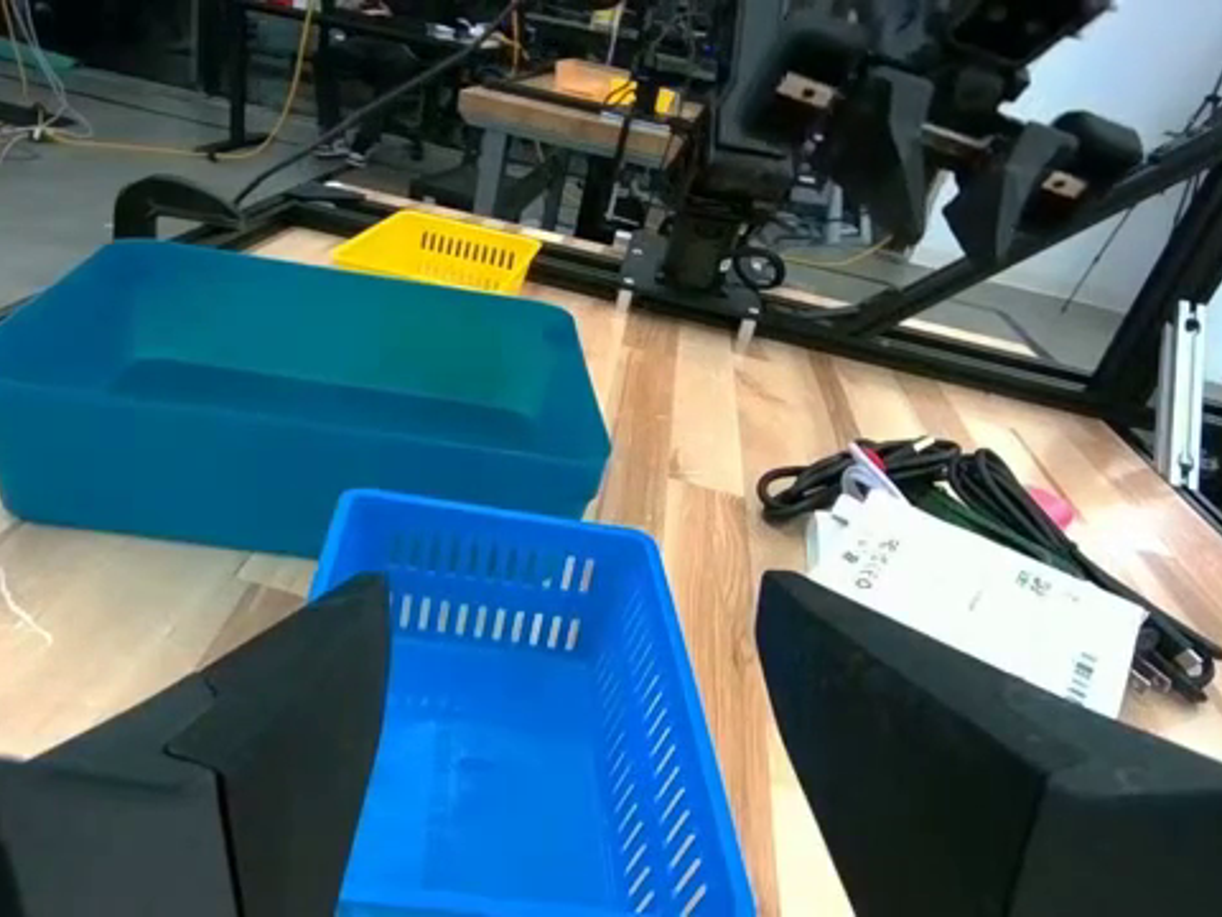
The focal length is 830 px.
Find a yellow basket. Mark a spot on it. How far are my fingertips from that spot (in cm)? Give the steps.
Where the fingertips would meet: at (584, 611), depth: about 11.0 cm
Yellow basket: at (418, 245), depth: about 66.0 cm
Ahead = object depth - fingertip depth = 66.0 - 11.0 = 55.0 cm
Right of the fingertips: about -8.1 cm
Down from the fingertips: about -19.7 cm
Total distance = sqrt(ahead^2 + right^2 + down^2) = sqrt(55.0^2 + (-8.1)^2 + (-19.7)^2) = 59.0 cm
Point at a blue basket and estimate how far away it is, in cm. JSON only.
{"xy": [210, 385], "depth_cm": 46.0}
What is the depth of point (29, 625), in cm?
28.9
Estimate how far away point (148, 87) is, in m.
5.477
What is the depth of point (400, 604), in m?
0.305
